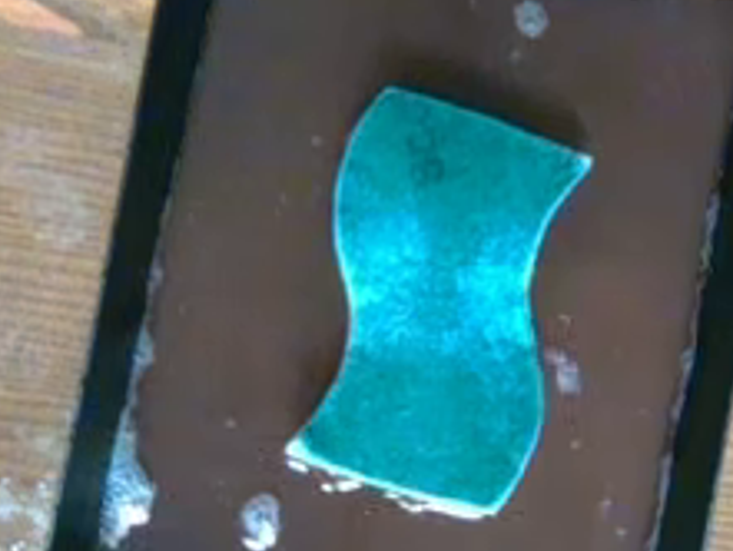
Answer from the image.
* **point (187, 101) camera distance (mm):** 349
* **point (187, 101) → point (406, 28) length (mm):** 72
* **3D distance between point (67, 376) and point (111, 111) (mm):** 84
